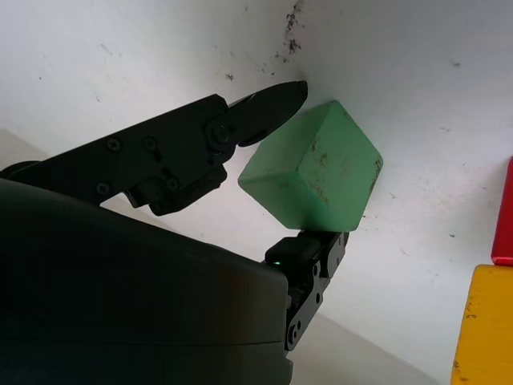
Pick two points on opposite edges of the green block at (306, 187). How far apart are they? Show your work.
True span ≈ 6.2 cm
Endpoints: (278, 220), (358, 128)
Span in the image = √((358 - 278)² + (220 - 128)²) = 122 px
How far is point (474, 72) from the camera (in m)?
0.110
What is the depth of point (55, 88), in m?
0.309
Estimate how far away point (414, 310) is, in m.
0.372
